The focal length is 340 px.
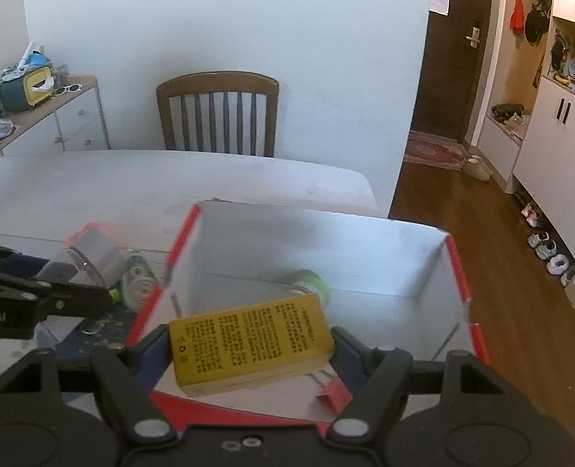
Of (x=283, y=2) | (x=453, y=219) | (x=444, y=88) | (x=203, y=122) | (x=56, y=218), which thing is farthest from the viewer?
(x=444, y=88)

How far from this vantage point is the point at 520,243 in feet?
5.77

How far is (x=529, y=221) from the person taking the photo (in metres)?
1.87

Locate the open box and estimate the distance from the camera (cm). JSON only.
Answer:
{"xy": [305, 233], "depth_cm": 36.2}

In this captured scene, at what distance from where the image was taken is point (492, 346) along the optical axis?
47.48 inches

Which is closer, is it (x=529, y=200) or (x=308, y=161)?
(x=308, y=161)

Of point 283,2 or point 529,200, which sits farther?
point 529,200

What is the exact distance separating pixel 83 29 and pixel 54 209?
102.7cm

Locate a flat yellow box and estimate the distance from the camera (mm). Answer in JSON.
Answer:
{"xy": [251, 342], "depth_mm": 121}

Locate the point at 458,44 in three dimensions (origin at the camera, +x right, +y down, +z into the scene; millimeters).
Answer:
(1467, -1594, 2245)

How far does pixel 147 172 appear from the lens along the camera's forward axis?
0.60m

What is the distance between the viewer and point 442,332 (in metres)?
0.30

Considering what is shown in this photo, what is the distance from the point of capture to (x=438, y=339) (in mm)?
310

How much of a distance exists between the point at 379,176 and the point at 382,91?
1.235 feet

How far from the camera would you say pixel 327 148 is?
4.393 feet

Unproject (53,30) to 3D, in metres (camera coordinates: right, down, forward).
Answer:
(-0.970, -0.909, 0.989)

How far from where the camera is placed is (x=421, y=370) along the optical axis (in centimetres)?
8.5

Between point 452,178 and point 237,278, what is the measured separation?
2.31 m

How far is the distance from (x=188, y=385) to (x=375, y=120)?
1.30 m
